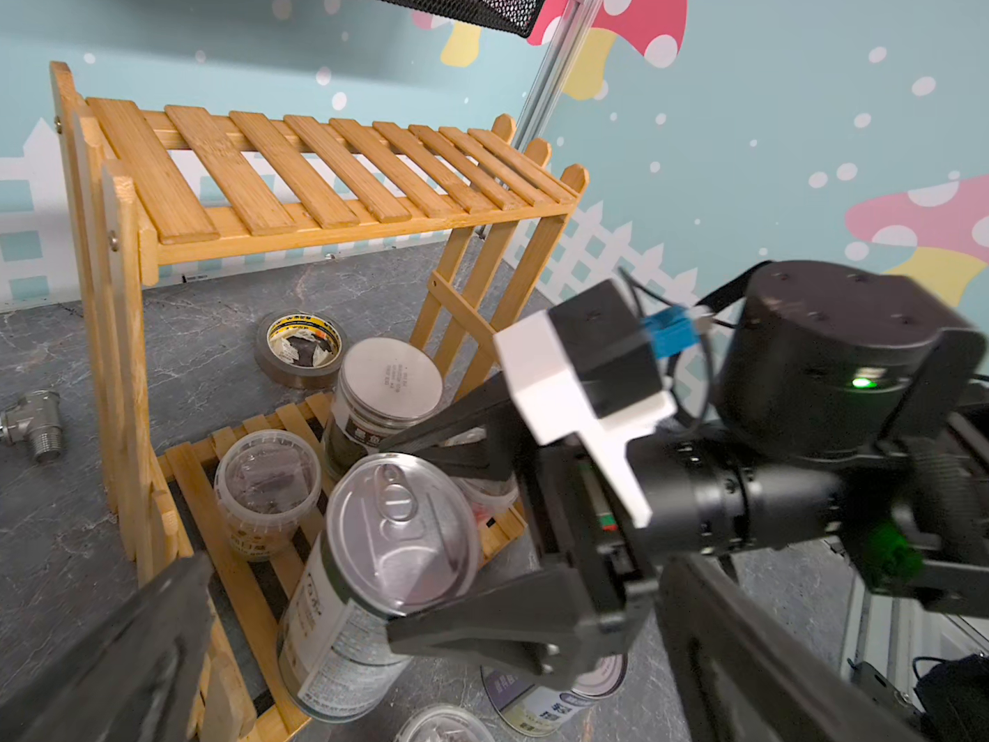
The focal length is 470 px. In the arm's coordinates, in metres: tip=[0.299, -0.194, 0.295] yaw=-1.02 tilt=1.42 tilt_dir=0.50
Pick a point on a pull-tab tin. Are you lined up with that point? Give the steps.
Pull-tab tin: pixel (396, 545)
Spot straight below the gripper: below the image
Error right in the image ≈ 0.014 m
Error up in the image ≈ 0.062 m
Image right, in the arm's axes = (cos(yaw), sin(yaw)) = (cos(-1.02), sin(-1.02)) = (0.523, -0.852)
Image up, in the arm's axes = (-sin(yaw), cos(yaw)) = (0.852, 0.523)
Move = error right × image right + error up × image up = 0.014 × (0.523, -0.852) + 0.062 × (0.852, 0.523) = (0.060, 0.020) m
Goal = tip + move = (0.299, -0.194) + (0.060, 0.020) = (0.359, -0.174) m
Distance to move = √(0.060² + 0.020²) = 0.063 m
Lined up (within 0.02 m)? 0.063 ≥ 0.02, so no
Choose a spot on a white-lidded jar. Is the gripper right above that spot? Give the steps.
White-lidded jar: pixel (389, 388)
Spot straight below the gripper: below the image
Error right in the image ≈ 0.016 m
Error up in the image ≈ 0.218 m
Image right, in the arm's axes = (cos(yaw), sin(yaw)) = (cos(-1.02), sin(-1.02)) = (0.523, -0.852)
Image up, in the arm's axes = (-sin(yaw), cos(yaw)) = (0.852, 0.523)
Move = error right × image right + error up × image up = 0.016 × (0.523, -0.852) + 0.218 × (0.852, 0.523) = (0.194, 0.100) m
Goal = tip + move = (0.299, -0.194) + (0.194, 0.100) = (0.493, -0.094) m
Distance to move = √(0.194² + 0.100²) = 0.218 m
Lined up (within 0.02 m)? 0.218 ≥ 0.02, so no
